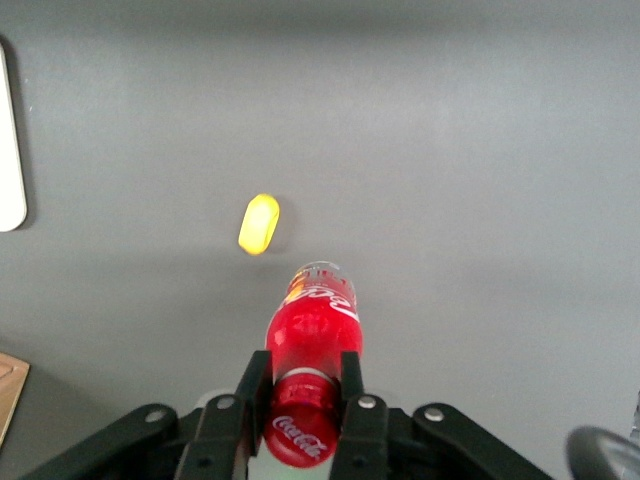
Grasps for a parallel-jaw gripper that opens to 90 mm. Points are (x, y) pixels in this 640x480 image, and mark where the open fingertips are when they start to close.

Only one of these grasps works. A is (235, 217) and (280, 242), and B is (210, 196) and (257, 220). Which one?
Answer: A

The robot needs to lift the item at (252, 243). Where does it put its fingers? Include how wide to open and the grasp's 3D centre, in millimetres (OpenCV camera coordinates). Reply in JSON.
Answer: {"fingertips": [[240, 215], [282, 228]], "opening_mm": 61, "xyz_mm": [-88, -26, 537]}

